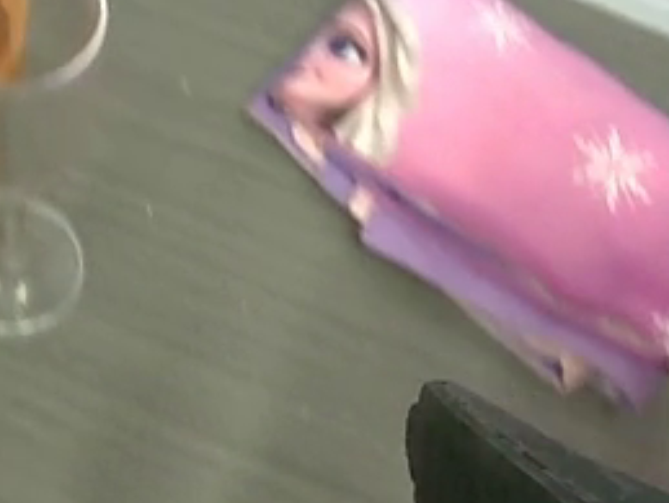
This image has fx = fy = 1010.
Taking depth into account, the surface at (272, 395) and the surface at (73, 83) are 229 millimeters apart.
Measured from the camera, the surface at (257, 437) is 462 millimeters away.
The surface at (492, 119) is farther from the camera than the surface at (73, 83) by 249 millimeters.
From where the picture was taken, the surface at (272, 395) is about 471 millimeters away.
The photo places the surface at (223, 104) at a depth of 520 millimeters.
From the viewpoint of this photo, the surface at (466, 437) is 131 millimeters away.
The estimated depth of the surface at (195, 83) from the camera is 519 millimeters.
